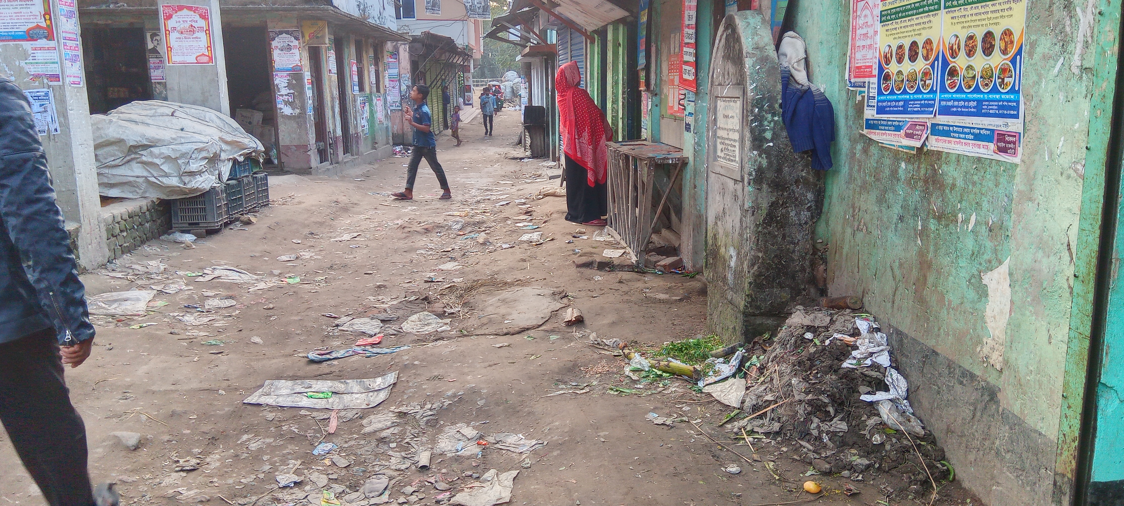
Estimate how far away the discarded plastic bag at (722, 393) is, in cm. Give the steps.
Edge pixels: (702, 390), (745, 390)
Real size ~ 22.0 cm
Size in pixels = 745 - 702 = 43 px
Focal length ~ 730 px
Distance = focal length * real size / size in pixels = 730 * 22.0 / 43 = 373.5 cm
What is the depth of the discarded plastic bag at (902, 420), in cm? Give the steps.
Edge pixels: (874, 403), (924, 435)
Real size ~ 24.5 cm
Size in pixels = sqrt((924 - 874)**2 + (435 - 403)**2) = 59 px
Distance = focal length * real size / size in pixels = 730 * 24.5 / 59 = 303.1 cm
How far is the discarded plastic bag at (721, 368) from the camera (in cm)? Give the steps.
Edge pixels: (698, 382), (741, 358)
Real size ~ 26.6 cm
Size in pixels = sqrt((741 - 698)**2 + (382 - 358)**2) = 49 px
Distance = focal length * real size / size in pixels = 730 * 26.6 / 49 = 396.3 cm
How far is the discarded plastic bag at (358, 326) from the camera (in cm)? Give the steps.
Edge pixels: (342, 324), (380, 330)
Real size ~ 28.6 cm
Size in pixels = sqrt((380 - 342)**2 + (330 - 324)**2) = 38 px
Distance = focal length * real size / size in pixels = 730 * 28.6 / 38 = 549.4 cm
